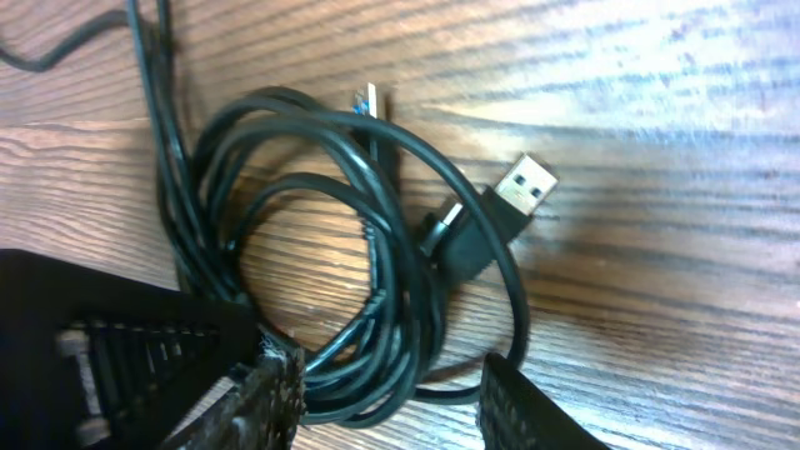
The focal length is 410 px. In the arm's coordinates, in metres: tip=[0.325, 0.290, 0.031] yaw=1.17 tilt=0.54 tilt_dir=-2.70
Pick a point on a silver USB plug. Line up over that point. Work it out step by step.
Silver USB plug: pixel (526, 185)
Where the gripper would land: (429, 339)
Gap right in the image ≈ 0.024 m
Gap up in the image ≈ 0.044 m
Image right, in the arm's axes = (cos(yaw), sin(yaw)) = (cos(1.17), sin(1.17)) = (0.390, 0.921)
Image up, in the arm's axes = (-sin(yaw), cos(yaw)) = (-0.921, 0.390)
Move = gap right · image right + gap up · image up = 0.024 · (0.390, 0.921) + 0.044 · (-0.921, 0.390) = (-0.031, 0.039) m
New position = tip + move = (0.325, 0.290) + (-0.031, 0.039) = (0.294, 0.329) m
Distance to move = √((-0.031)² + 0.039²) = 0.050 m
Lined up to begin with (within 0.02 m)? 0.050 ≥ 0.02, so no
